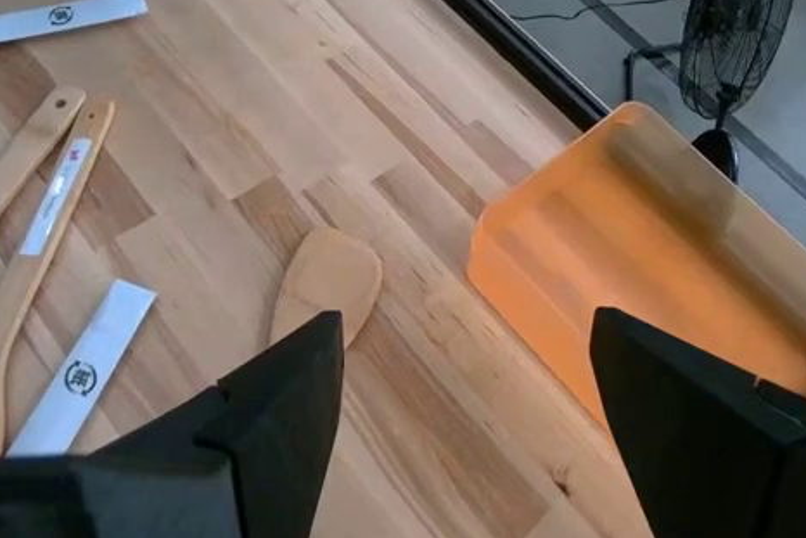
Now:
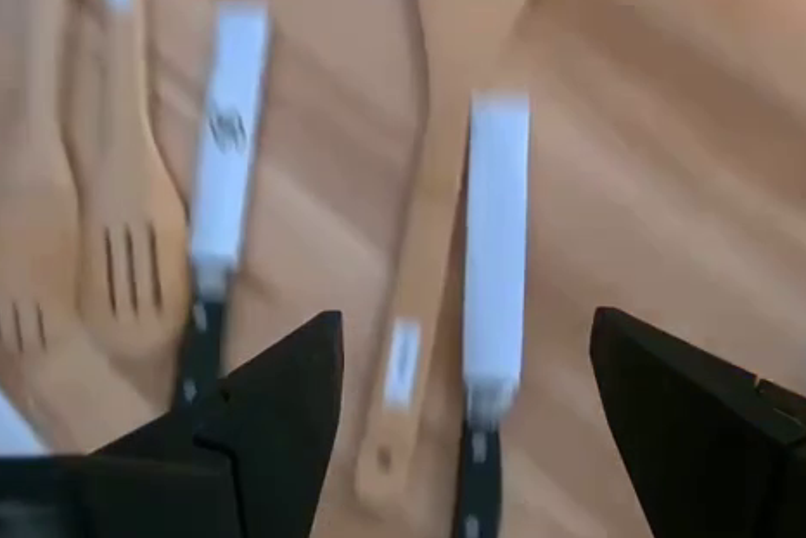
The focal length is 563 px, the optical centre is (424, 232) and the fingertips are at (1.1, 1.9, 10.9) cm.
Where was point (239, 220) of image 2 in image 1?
[68, 445]
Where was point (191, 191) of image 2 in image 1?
[18, 422]
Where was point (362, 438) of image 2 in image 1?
out of view
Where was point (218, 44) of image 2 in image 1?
[103, 306]
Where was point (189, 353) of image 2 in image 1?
out of view
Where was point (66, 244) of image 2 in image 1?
out of view
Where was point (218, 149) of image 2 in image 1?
[66, 390]
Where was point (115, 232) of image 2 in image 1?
out of view
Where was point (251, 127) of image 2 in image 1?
[107, 377]
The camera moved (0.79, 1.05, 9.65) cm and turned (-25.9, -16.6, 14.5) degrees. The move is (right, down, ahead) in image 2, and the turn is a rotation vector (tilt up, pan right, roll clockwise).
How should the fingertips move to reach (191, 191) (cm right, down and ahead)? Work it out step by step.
In image 1: (18, 422)
Lens distortion: small
With the camera's turn undone = (18, 422) rotated by (25.9, 16.6, -14.5) degrees = (264, 213)
Shift in x = 264 − 191 = 73 px
Pixels from centre = 264 − 424 = -160 px
Depth = (focal length × move right − pixels from centre × move ahead) ÷ shift = (563 × 0.79 − (-160) × 9.65) ÷ 73 = (444.77 − (-1544)) ÷ 73 = 1988.77 ÷ 73 = 27.2 cm
Right of the camera = (x − centre x) × depth ÷ focal length = (191 − 424) × 27.2 ÷ 563 = -11.3 cm
Down from the camera = (y − centre y) × depth ÷ focal length = (191 − 232) × 27.2 ÷ 563 = -2.0 cm
Offset = (right, down, depth) − fingertips = (-11.3, -2.0, 27.2) − (1.1, 1.9, 10.9) = (-12.4, -3.9, 16.3) cm
Between the fingers? no
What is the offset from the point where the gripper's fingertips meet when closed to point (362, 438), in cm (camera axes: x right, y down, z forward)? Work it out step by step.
In image 1: out of view, so can't triangulate
Estimated depth ≈ 26.5 cm
Right of the camera = (x − centre x) × depth ÷ focal length = (362 − 424) × 26.5 ÷ 563 = -2.9 cm
Down from the camera = (y − centre y) × depth ÷ focal length = (438 − 232) × 26.5 ÷ 563 = 9.7 cm
Offset = (right, down, depth) − fingertips = (-2.9, 9.7, 26.5) − (1.1, 1.9, 10.9) = (-4.0, 7.8, 15.6) cm
Between the fingers? no
